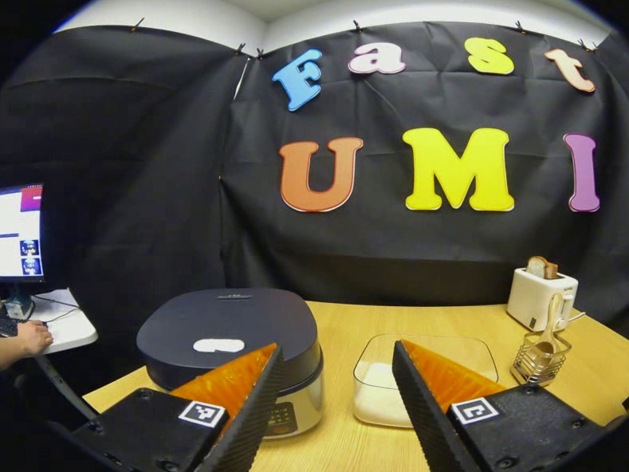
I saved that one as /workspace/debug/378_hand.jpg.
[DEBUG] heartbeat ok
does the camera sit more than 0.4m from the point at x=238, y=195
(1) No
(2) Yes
(2)
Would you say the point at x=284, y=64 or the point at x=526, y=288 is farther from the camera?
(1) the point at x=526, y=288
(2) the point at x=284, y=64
(2)
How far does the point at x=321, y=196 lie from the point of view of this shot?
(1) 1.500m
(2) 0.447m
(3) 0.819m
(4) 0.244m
(3)
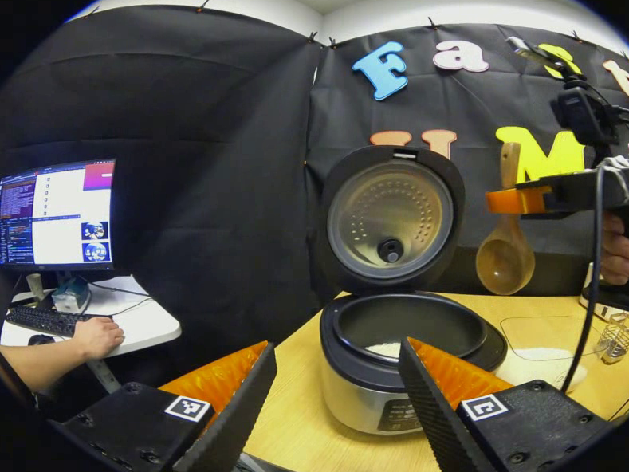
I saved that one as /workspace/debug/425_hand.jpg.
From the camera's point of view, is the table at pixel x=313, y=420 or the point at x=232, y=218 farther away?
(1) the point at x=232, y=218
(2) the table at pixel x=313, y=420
(1)
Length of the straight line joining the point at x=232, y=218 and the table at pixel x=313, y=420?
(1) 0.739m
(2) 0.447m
(1)
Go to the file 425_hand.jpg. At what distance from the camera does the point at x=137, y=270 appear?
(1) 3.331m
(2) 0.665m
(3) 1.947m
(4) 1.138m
(2)
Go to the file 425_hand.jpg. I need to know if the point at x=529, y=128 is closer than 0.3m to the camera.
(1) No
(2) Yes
(1)
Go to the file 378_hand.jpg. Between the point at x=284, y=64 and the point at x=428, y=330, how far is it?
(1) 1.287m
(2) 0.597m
(1)
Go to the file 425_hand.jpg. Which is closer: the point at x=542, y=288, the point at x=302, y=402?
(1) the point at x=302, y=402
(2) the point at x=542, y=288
(1)
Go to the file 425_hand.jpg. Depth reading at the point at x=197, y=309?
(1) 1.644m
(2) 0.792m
(2)
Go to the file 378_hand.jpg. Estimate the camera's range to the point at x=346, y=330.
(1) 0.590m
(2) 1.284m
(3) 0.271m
(1)
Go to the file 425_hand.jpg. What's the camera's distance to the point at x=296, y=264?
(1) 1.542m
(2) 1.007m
(2)
